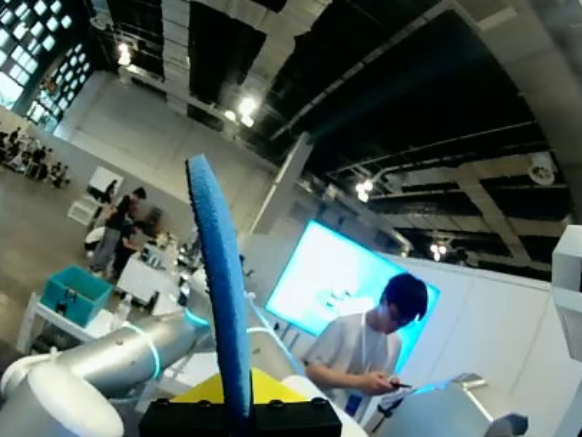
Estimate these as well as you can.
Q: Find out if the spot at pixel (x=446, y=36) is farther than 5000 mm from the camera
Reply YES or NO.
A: NO.
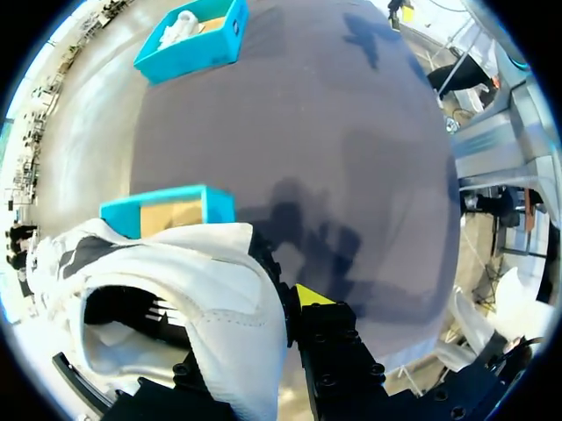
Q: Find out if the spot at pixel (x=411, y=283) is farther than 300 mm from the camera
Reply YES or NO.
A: YES.
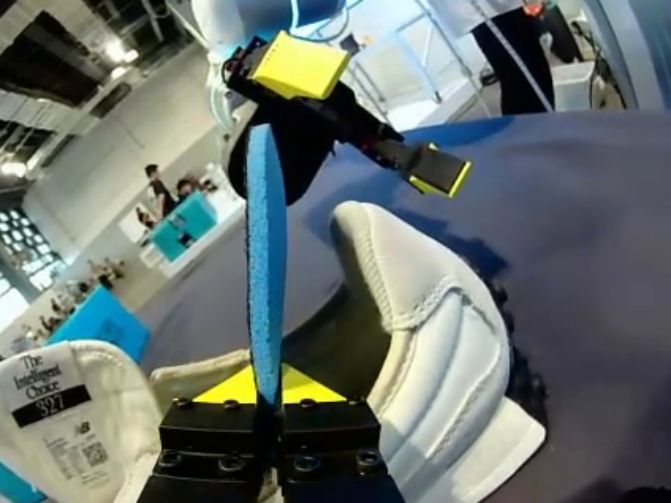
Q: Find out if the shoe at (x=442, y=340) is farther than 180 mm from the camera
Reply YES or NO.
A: NO.
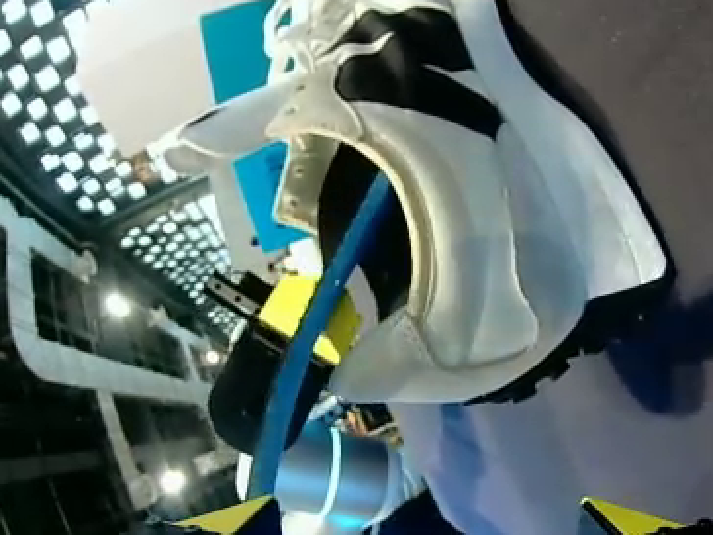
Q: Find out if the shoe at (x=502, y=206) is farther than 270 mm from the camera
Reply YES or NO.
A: NO.
